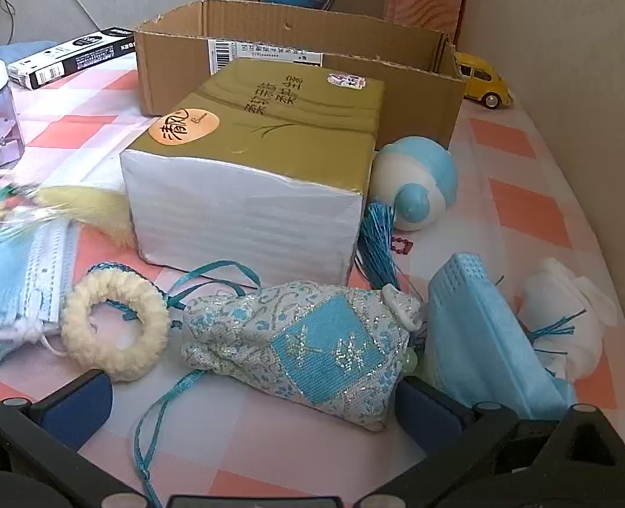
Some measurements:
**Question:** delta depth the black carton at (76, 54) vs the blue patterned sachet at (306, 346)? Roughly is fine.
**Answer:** By about 244 mm.

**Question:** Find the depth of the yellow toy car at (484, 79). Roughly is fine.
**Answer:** 399 mm or so.

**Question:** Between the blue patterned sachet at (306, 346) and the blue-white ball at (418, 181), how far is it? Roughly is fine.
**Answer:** Roughly 106 mm in a straight line.

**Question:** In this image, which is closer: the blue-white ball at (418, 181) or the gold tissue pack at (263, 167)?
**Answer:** Pretty sure it's the gold tissue pack.

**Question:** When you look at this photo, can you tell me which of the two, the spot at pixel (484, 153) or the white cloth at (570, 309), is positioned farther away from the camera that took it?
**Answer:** I'd go with the spot at pixel (484, 153).

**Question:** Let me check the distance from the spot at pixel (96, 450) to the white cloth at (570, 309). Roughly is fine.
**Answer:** My estimate is 182 mm.

